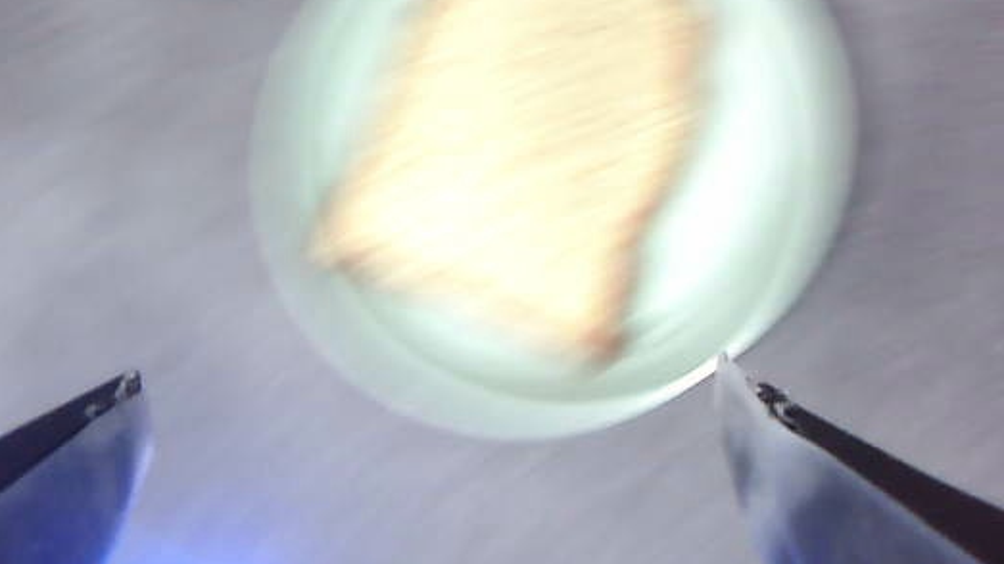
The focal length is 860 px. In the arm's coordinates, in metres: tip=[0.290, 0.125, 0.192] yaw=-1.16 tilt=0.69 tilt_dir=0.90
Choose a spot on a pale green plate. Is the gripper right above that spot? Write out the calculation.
Pale green plate: at (740, 236)
Going straight down, the gripper lands at: (618, 414)
Error right in the picture ~ 0.043 m
Error up in the picture ~ 0.059 m
Picture right, in the arm's axes = (cos(yaw), sin(yaw)) = (cos(-1.16), sin(-1.16)) = (0.399, -0.917)
Picture up, in the arm's axes = (-sin(yaw), cos(yaw)) = (0.917, 0.399)
Move = error right * picture right + error up * picture up = 0.043 * (0.399, -0.917) + 0.059 * (0.917, 0.399) = (0.071, -0.016) m
Target = tip + move = (0.290, 0.125) + (0.071, -0.016) = (0.361, 0.109) m
Length of the move = sqrt(0.071**2 + (-0.016)**2) = 0.073 m
Lined up (within 0.02 m)? 0.073 >= 0.02, so no
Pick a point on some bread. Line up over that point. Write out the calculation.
Bread: at (523, 150)
Going straight down, the gripper lands at: (618, 414)
Error right in the picture ~ -0.026 m
Error up in the picture ~ 0.090 m
Picture right, in the arm's axes = (cos(yaw), sin(yaw)) = (cos(-1.16), sin(-1.16)) = (0.399, -0.917)
Picture up, in the arm's axes = (-sin(yaw), cos(yaw)) = (0.917, 0.399)
Move = error right * picture right + error up * picture up = -0.026 * (0.399, -0.917) + 0.090 * (0.917, 0.399) = (0.072, 0.060) m
Target = tip + move = (0.290, 0.125) + (0.072, 0.060) = (0.362, 0.185) m
Length of the move = sqrt(0.072**2 + 0.060**2) = 0.094 m
Lined up already (within 0.02 m)? 0.094 >= 0.02, so no
